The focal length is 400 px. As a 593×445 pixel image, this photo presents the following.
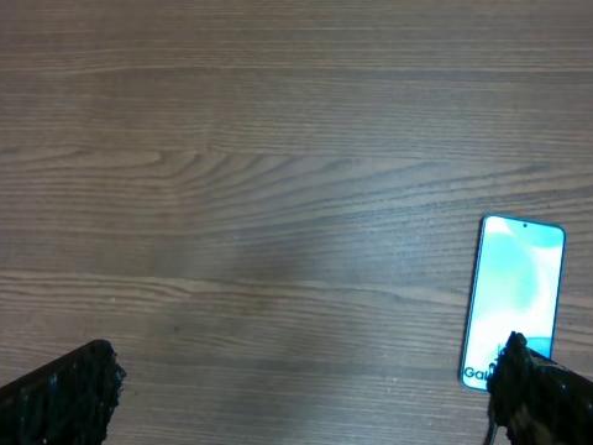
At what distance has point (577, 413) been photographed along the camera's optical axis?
0.068 metres

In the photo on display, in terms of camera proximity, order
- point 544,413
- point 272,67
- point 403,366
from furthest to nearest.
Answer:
point 272,67 → point 403,366 → point 544,413

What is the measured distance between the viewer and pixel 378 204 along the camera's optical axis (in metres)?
0.378

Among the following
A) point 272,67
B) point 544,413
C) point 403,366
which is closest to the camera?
point 544,413

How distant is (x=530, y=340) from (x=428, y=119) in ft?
0.734

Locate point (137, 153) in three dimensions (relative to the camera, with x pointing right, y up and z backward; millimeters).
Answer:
(-156, 68, -401)

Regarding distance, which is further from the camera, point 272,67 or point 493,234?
point 272,67

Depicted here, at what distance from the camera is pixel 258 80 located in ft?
1.316

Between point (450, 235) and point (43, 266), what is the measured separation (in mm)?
389

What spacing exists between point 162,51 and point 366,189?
25.0cm

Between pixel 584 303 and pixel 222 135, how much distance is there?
1.229 ft

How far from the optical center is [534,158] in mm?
372

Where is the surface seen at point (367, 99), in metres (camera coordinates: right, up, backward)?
(0.070, 0.120, -0.391)

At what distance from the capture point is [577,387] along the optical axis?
0.229ft

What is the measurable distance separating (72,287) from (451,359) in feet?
1.185

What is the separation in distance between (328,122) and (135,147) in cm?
19.2

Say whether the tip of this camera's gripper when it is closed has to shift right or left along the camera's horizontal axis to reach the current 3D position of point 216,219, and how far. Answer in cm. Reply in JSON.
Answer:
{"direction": "left", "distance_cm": 7.9}

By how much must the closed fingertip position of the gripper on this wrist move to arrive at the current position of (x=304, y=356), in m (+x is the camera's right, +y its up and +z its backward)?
(0.004, -0.088, -0.271)

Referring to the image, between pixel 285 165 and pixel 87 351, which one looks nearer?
pixel 87 351

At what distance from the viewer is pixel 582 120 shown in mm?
373

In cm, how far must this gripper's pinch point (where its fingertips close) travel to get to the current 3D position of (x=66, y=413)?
5.1

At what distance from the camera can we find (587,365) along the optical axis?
1.139 feet

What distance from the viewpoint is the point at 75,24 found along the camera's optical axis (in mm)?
424

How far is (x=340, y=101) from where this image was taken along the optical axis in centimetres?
39.2

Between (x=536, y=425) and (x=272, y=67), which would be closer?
(x=536, y=425)

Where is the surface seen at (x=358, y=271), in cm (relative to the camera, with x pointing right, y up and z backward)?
(5.8, -4.5, -37.1)

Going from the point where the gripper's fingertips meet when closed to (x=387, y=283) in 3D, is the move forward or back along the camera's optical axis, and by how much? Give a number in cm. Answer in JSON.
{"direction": "forward", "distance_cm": 27.3}
